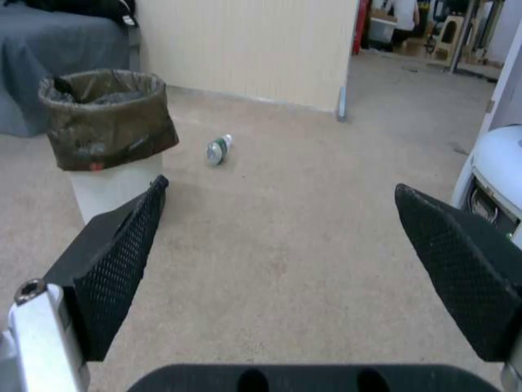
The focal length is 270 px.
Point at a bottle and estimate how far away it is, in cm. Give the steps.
Position in the image: (219, 150)
Endpoints: (208, 143), (227, 153)
Size in pixels = sqrt((227 - 208)^2 + (153 - 143)^2) = 21 px
Physical size ≈ 7.3 cm
Depth = focal length * physical size / size in pixels = 270 * 7.3 / 21 = 93.9 cm
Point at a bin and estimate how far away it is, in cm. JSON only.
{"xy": [106, 138], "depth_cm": 51.1}
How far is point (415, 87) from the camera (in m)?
2.210
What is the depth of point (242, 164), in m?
0.948
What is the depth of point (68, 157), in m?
0.520
